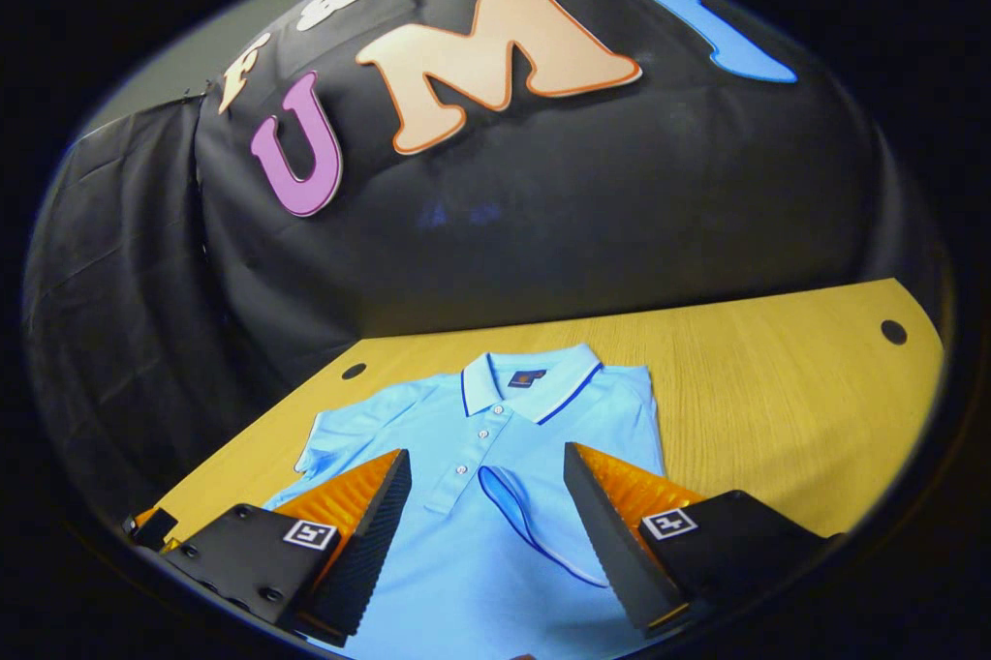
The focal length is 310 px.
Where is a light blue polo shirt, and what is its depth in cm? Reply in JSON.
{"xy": [481, 487], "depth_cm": 21.0}
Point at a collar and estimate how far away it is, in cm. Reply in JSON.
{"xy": [568, 363], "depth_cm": 34.3}
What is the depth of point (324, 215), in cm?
48.7
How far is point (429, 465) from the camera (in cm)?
26.2
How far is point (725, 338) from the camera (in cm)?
28.4
